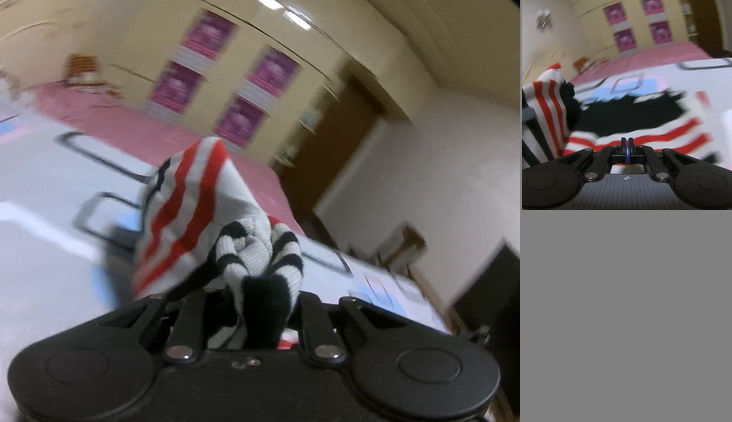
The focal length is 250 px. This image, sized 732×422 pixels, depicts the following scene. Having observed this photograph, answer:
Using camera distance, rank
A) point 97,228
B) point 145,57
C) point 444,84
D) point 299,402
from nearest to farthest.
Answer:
point 299,402 → point 97,228 → point 145,57 → point 444,84

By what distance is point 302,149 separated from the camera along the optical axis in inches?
128.46

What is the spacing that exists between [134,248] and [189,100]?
235.4 cm

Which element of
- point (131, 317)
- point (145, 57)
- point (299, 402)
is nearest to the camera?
point (299, 402)

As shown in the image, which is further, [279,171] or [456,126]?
[279,171]

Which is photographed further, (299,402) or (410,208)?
(410,208)

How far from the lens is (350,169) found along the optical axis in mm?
3580

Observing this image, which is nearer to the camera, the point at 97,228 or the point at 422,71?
the point at 97,228

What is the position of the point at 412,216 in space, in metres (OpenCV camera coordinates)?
(1.683, 0.047, 2.378)

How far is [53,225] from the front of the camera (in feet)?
0.77

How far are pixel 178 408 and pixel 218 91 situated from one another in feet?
8.56

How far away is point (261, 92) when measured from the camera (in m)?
2.38

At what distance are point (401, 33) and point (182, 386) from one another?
3533 mm

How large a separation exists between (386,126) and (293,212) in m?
1.95

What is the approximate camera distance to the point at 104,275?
0.787 ft

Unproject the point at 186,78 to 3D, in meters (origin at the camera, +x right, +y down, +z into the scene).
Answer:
(-0.717, -1.322, 2.156)

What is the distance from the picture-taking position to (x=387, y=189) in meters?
2.86

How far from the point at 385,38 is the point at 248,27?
5.386 ft

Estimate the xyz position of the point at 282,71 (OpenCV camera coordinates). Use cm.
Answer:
(22.9, -144.3, 228.8)

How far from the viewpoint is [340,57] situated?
226.9cm

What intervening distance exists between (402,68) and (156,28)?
9.409ft

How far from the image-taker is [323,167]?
347.7 cm

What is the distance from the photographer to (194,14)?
5.930 ft
